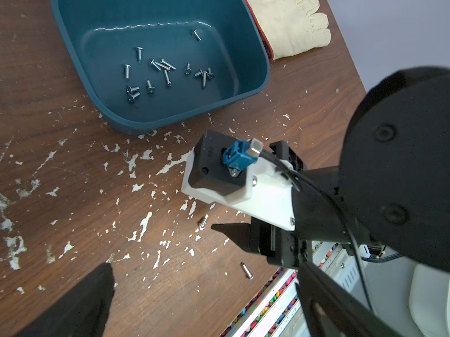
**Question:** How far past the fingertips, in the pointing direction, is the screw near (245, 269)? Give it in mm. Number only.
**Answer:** 124

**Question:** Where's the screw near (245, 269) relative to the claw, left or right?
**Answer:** right

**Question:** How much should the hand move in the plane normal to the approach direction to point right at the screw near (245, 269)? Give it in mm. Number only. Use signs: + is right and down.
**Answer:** 62, 167

